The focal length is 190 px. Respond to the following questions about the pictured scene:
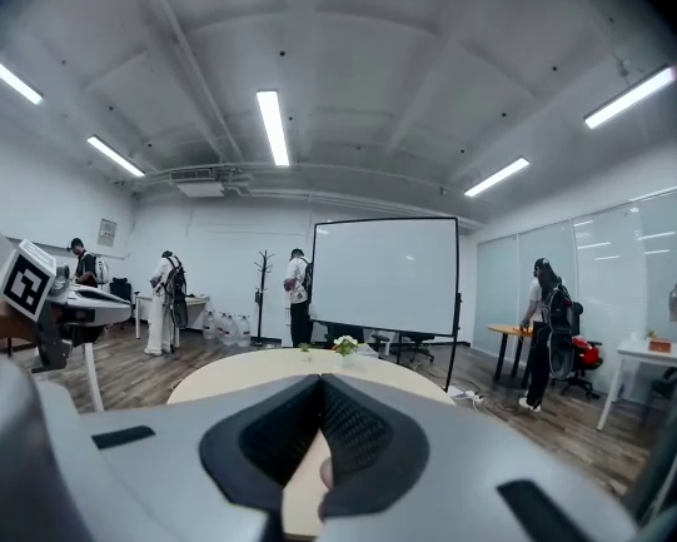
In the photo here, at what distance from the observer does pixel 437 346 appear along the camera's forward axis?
153.41 inches

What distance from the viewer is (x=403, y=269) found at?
141.8 centimetres

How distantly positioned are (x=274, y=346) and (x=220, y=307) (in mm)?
1315

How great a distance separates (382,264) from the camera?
4.851 ft

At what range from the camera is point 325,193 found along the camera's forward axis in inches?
129.95

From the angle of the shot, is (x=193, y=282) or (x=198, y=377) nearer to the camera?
(x=198, y=377)

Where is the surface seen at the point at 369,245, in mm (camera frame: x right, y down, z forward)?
(255, -204, 1530)

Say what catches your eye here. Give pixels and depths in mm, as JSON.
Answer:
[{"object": "projector screen", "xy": [384, 274], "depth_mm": 1460}]

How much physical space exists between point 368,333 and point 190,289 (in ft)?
11.611

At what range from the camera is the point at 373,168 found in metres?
3.916

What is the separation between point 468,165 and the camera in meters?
3.117

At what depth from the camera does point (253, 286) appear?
3340mm

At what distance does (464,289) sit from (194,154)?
255.43 inches

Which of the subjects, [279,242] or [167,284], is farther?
[279,242]

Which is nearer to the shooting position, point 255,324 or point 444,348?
point 255,324

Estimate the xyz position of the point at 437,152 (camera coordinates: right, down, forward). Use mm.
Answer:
(1941, -2311, 3178)

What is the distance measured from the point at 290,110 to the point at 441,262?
3.045 meters

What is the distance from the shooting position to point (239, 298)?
326.7cm
